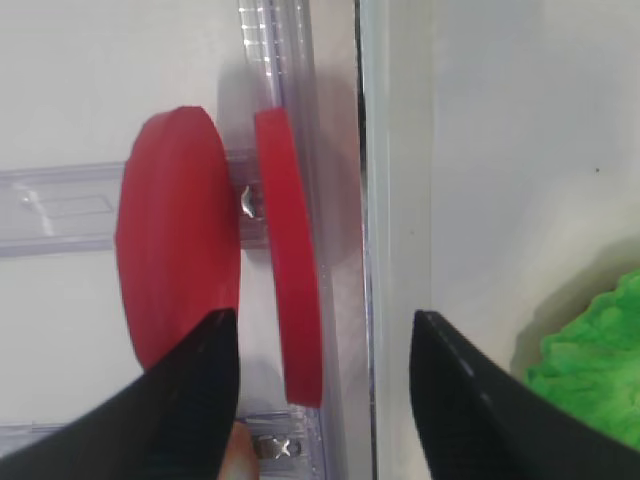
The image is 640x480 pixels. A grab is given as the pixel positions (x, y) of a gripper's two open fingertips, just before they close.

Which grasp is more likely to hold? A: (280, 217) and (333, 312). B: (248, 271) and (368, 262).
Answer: B

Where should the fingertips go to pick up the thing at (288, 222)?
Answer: [[246, 251], [364, 234]]

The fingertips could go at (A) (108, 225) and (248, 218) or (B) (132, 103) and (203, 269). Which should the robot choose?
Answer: A

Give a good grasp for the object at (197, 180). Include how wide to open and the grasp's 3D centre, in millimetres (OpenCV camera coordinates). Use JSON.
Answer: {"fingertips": [[155, 79], [198, 335]], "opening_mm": 73, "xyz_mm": [-37, 1, 128]}

